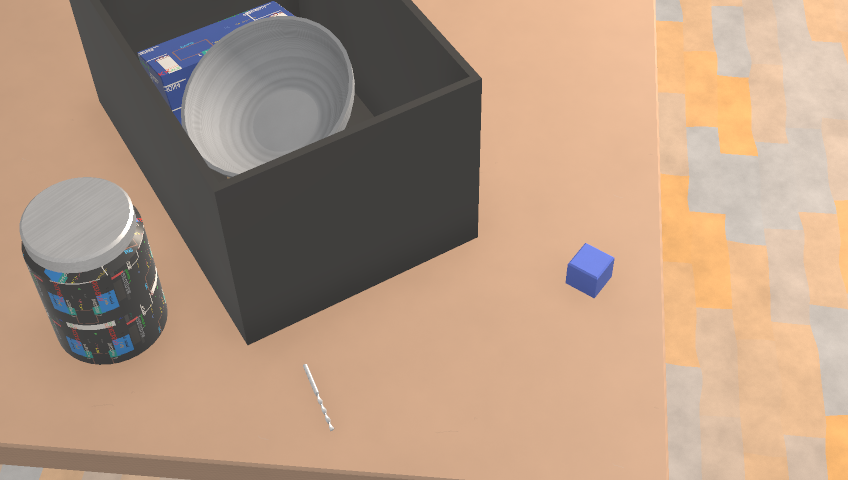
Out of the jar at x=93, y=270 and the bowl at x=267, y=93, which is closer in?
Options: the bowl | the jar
the jar
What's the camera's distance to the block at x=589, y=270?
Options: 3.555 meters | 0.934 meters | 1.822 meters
0.934 meters
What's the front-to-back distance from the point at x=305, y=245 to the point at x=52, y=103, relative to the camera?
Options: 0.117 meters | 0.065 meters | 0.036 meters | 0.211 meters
0.211 meters
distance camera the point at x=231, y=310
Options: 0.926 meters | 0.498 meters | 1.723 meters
0.926 meters
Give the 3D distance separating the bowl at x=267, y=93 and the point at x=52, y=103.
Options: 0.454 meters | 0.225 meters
0.225 meters
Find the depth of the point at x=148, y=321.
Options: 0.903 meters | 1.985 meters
0.903 meters
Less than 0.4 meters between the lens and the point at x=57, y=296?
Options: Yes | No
No
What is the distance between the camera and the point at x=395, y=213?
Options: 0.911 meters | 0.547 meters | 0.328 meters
0.911 meters
